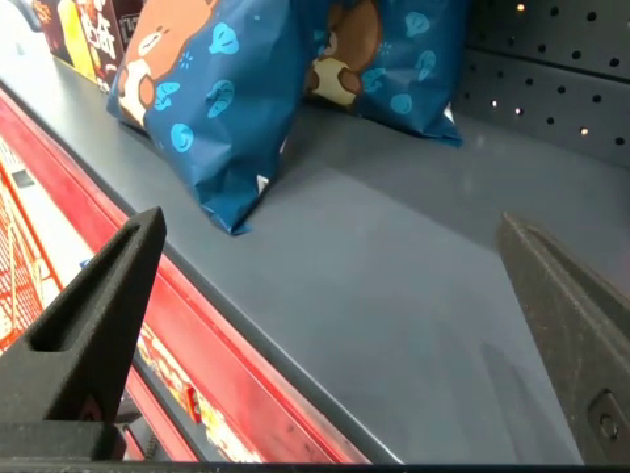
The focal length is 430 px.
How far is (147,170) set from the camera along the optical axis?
0.310 meters

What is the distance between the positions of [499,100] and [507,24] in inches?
2.40

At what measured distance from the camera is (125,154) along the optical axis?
327 millimetres

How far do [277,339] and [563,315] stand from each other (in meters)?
0.130

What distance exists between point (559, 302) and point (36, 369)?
103mm

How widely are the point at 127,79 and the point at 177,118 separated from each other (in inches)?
2.88

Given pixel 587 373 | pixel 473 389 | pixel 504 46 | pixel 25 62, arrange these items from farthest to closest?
pixel 25 62
pixel 504 46
pixel 473 389
pixel 587 373

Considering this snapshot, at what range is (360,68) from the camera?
0.376m

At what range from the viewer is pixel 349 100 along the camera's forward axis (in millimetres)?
398

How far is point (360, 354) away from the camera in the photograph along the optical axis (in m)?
0.188

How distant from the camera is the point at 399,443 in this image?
163mm

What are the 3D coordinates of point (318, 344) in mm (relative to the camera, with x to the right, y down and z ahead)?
(1, 49, 192)

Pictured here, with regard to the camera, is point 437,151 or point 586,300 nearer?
point 586,300

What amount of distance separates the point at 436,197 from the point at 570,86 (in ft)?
0.519

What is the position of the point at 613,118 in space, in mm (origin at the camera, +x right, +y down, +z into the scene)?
(225, -89, 327)

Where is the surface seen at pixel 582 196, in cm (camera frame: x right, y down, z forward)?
(18.5, -2.8, 30.0)

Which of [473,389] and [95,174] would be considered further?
[95,174]

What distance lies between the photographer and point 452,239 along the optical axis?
0.250m

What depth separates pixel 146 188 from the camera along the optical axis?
28.9 centimetres

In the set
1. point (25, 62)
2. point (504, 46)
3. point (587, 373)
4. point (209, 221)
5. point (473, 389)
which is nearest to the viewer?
point (587, 373)

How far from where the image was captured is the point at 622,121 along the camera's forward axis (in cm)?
32.5

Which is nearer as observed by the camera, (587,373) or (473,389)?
(587,373)

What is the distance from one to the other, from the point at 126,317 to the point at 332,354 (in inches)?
4.46
